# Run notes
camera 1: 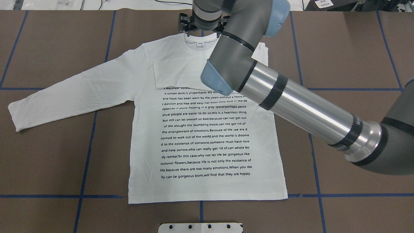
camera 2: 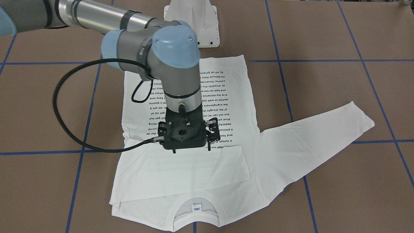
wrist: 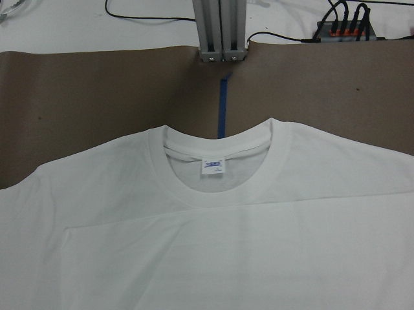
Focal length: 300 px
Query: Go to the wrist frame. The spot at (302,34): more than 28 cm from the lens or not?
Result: yes
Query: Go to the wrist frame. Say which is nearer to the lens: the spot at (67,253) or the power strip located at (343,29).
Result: the spot at (67,253)
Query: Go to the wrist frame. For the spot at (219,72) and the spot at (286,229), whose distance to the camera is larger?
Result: the spot at (219,72)
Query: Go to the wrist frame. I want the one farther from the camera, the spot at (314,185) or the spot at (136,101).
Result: the spot at (136,101)
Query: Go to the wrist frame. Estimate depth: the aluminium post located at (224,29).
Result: 38.3 cm
